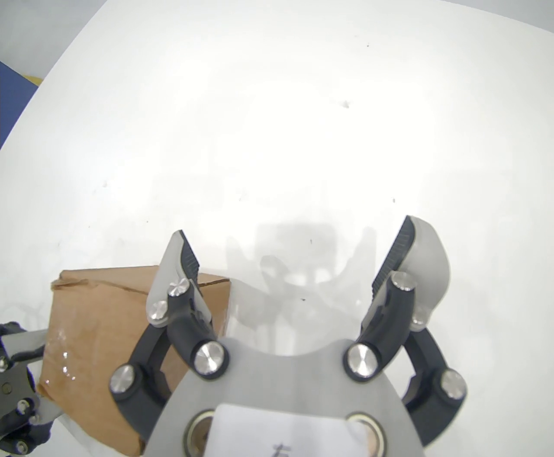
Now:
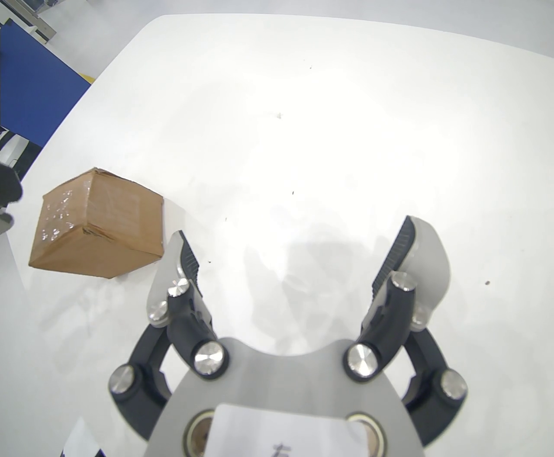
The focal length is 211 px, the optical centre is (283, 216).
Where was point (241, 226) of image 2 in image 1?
[337, 249]
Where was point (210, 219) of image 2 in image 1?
[288, 244]
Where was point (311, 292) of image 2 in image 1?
[453, 319]
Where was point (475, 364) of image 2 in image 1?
out of view
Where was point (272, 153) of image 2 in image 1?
[351, 152]
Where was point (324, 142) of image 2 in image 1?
[417, 135]
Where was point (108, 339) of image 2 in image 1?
hidden
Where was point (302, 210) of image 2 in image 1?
hidden
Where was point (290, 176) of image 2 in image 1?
[385, 180]
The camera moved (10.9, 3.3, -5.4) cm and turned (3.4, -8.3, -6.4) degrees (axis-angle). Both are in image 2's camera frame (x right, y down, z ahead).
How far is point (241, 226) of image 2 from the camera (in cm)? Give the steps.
In image 1: (337, 249)
Lens distortion: small
Without the rotation = (337, 249) rotated by (-3.4, 8.3, 6.4) degrees = (367, 272)
Shift in x = 367 − 241 = 126 px
Pixels from centre = 367 − 283 = 84 px
Depth = (focal length × move right − pixels from centre × move ahead) ÷ shift = (211 × 10.9 − 84 × (-5.4)) ÷ 126 = (2299.9 − (-453.6)) ÷ 126 = 2753.5 ÷ 126 = 21.9 cm
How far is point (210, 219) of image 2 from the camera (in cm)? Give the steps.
In image 1: (288, 244)
Lens distortion: small
Without the rotation = (288, 244) rotated by (-3.4, 8.3, 6.4) degrees = (315, 259)
Shift in x = 315 − 210 = 105 px
Pixels from centre = 315 − 283 = 32 px
Depth = (focal length × move right − pixels from centre × move ahead) ÷ shift = (211 × 10.9 − 32 × (-5.4)) ÷ 105 = (2299.9 − (-172.8)) ÷ 105 = 2472.7 ÷ 105 = 23.5 cm
